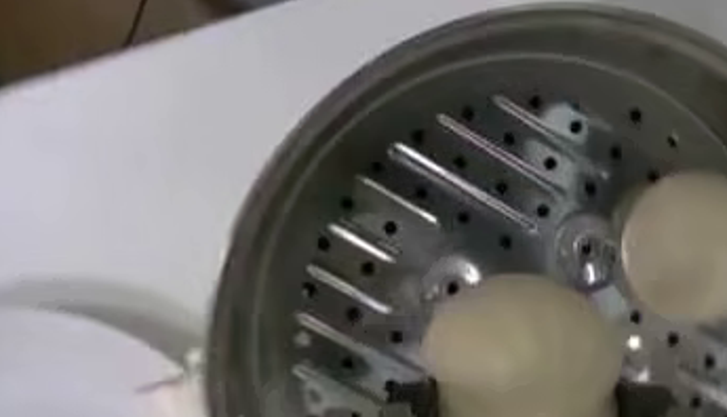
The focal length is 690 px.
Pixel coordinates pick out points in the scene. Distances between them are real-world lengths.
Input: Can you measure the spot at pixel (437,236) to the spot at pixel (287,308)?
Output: 8.0 cm
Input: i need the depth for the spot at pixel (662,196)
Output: 31.9 cm
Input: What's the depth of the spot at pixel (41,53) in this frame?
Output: 127.9 cm
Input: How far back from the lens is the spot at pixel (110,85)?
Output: 49.8 cm
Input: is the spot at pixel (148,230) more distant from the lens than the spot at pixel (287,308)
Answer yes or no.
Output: yes
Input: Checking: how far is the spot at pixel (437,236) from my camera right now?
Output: 34.3 cm
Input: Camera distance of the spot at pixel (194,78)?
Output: 49.7 cm
